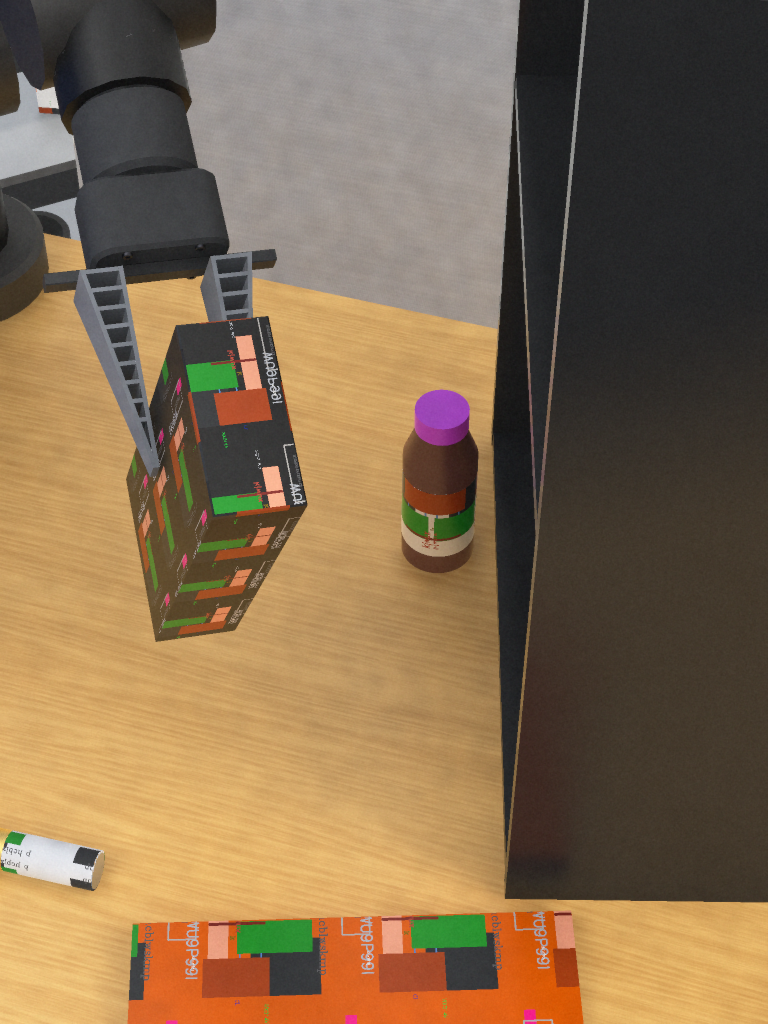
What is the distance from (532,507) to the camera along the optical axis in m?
1.212

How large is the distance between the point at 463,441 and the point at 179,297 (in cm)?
29.9

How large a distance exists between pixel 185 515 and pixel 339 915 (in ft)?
0.893

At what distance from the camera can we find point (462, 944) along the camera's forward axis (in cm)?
101.7

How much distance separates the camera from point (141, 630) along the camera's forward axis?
45.85 inches

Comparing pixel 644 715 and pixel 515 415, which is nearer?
pixel 644 715

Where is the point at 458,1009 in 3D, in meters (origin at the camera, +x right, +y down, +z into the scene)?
(0.036, 0.240, 0.993)

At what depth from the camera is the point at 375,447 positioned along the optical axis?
4.129ft

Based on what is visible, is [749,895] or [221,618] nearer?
[221,618]

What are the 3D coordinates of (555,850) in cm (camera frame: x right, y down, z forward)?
(8.5, 16.7, 101.6)

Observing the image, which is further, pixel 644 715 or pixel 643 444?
pixel 644 715

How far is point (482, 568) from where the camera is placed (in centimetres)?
119.6

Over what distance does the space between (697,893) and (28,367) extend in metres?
0.543

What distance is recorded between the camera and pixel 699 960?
1.029 meters

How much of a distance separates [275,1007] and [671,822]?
0.692 feet

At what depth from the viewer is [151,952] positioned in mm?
1013

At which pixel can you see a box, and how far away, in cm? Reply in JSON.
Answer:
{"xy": [215, 478], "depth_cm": 82.4}

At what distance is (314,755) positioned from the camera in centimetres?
110.9
